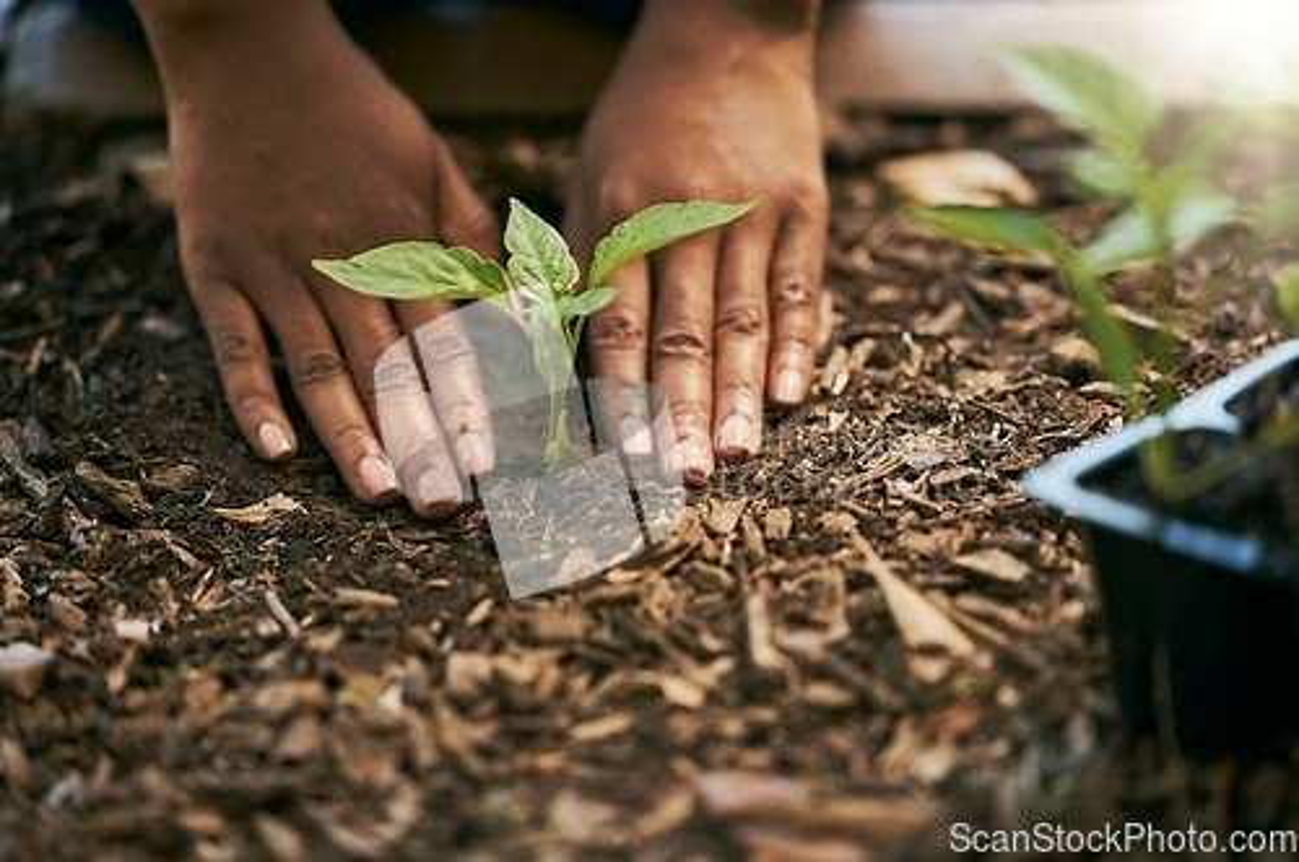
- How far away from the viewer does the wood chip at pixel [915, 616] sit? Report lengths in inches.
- Approximately 26 inches.
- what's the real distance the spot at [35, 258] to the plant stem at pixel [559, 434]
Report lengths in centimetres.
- Approximately 26 centimetres.
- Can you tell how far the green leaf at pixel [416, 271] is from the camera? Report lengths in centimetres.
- Approximately 68 centimetres.
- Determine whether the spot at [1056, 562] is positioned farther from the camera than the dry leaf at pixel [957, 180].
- No.
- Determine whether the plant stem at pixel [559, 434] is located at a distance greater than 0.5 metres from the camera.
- Yes.
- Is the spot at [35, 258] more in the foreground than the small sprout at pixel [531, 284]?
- No.
